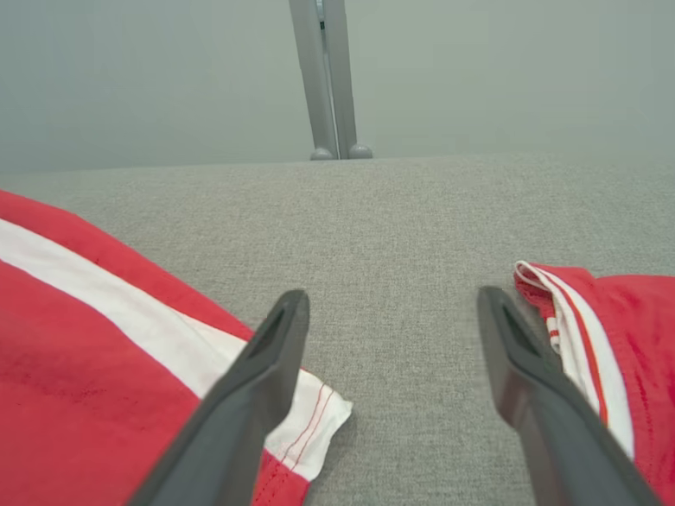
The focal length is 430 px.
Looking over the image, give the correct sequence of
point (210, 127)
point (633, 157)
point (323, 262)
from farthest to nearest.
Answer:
point (210, 127), point (633, 157), point (323, 262)

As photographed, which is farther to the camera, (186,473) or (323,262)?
(323,262)

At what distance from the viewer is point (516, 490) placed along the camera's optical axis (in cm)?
15.9

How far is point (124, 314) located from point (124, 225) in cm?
16.2

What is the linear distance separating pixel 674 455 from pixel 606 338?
0.05 m

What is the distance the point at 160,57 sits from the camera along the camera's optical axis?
677mm

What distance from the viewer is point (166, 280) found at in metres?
0.22

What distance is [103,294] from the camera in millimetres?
204

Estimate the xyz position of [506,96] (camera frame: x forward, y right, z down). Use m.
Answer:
(0.654, 0.266, -0.247)

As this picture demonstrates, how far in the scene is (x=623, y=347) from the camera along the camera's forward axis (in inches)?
6.74

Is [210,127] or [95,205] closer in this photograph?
[95,205]

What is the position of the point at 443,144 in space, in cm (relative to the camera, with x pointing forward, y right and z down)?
(71.4, 18.2, -18.4)

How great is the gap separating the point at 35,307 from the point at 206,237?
0.13 m

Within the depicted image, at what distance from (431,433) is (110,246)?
0.18 metres

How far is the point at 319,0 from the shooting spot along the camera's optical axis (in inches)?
23.97

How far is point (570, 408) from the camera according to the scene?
68 mm

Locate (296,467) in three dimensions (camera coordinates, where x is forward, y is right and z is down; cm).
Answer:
(16.8, -1.6, 8.5)

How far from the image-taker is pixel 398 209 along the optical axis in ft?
1.06

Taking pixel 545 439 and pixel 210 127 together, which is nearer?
pixel 545 439

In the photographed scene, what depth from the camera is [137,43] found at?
2.190 feet

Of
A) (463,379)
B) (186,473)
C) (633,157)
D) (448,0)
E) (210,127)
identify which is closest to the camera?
(186,473)

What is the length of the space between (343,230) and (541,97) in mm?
520

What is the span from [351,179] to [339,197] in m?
0.04
